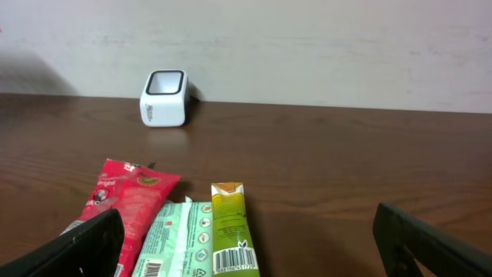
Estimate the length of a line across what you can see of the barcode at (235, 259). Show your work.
Physical span ≈ 3.5 cm
Edge pixels: (213, 262), (255, 257)
Span in the image = sqrt((255 - 213)^2 + (262 - 257)^2) = 42 px
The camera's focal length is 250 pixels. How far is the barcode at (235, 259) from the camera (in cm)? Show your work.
Distance = focal length * physical span / span in the image = 250 * 3.5 / 42 = 20.8 cm
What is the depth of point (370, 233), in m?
0.289
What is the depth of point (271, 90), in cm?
59.7
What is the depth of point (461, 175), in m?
0.375
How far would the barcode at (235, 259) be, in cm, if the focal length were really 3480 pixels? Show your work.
Distance = focal length * physical span / span in the image = 3480 * 3.5 / 42 = 290.0 cm
